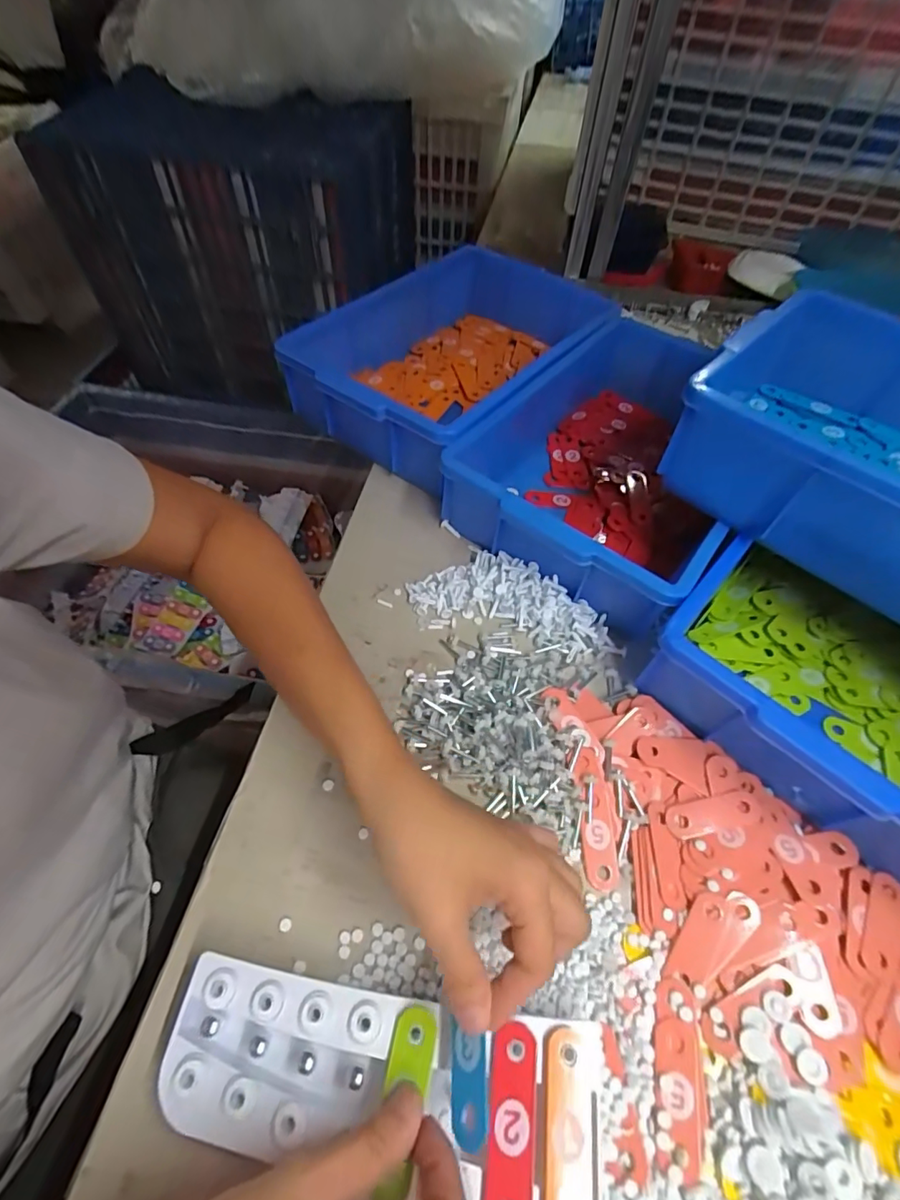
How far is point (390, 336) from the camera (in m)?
0.57
